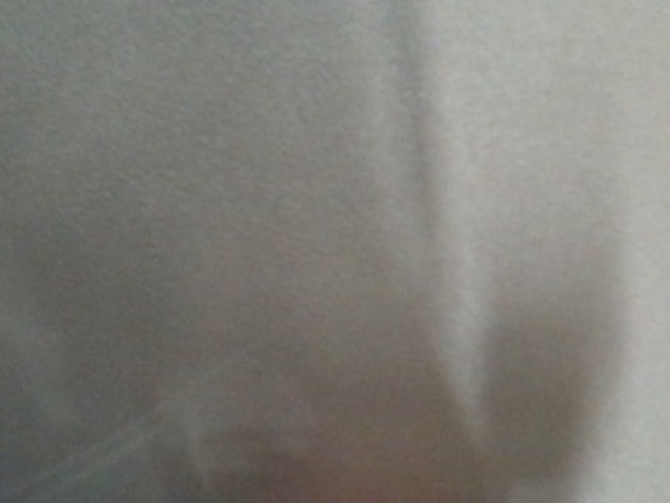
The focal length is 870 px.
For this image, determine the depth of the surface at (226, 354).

0.148 meters

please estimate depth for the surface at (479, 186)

0.140 meters

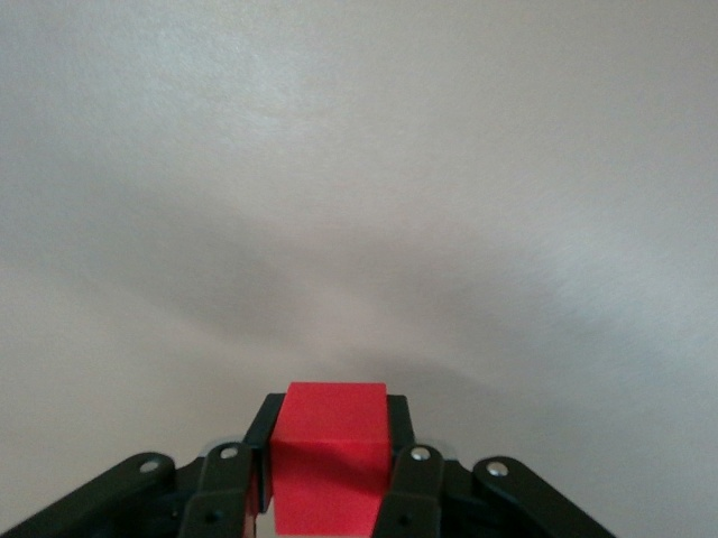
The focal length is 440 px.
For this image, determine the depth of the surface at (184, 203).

0.224 meters

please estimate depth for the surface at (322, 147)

0.214 meters

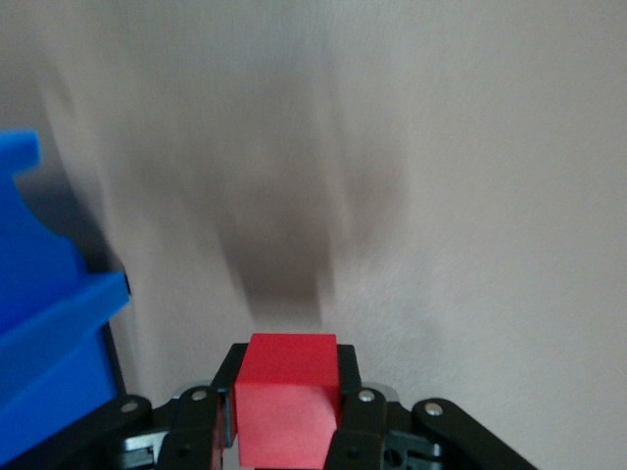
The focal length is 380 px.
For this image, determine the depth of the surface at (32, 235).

0.149 meters

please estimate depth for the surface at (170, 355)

0.208 meters

